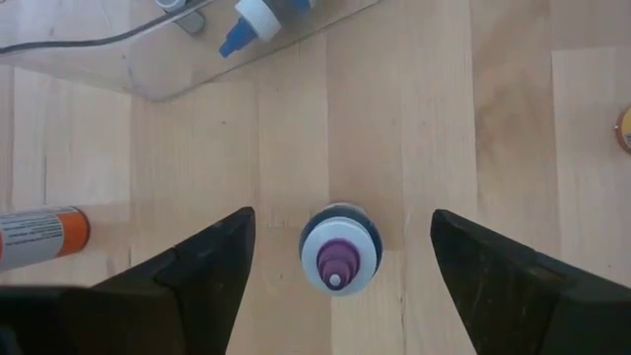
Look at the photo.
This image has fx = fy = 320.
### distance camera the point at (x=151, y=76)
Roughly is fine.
9 inches.

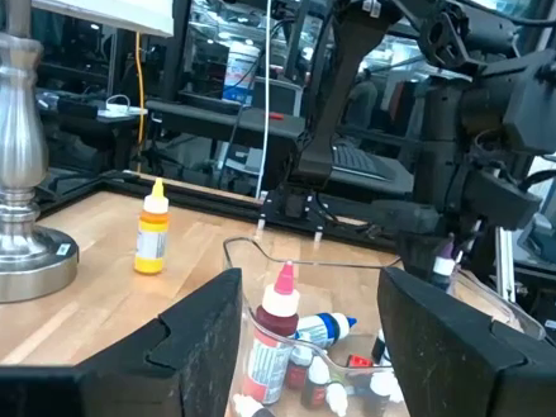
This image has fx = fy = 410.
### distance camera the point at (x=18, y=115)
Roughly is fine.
15 inches.

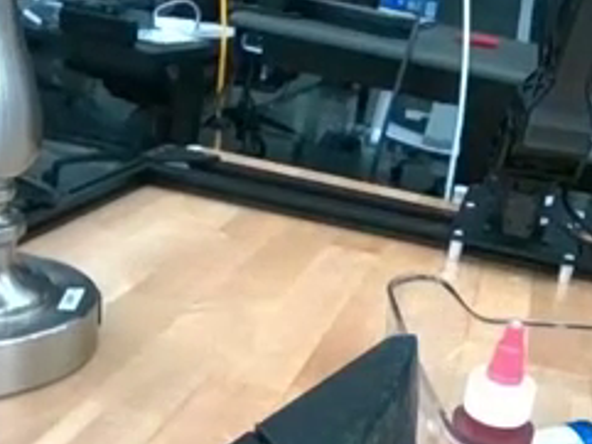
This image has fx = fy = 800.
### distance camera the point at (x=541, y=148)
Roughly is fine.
27 inches.

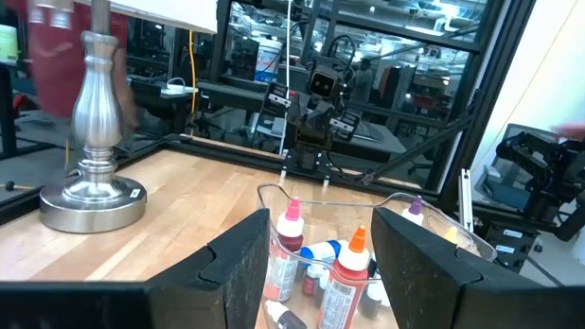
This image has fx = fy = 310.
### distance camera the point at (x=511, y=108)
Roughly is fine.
131 inches.

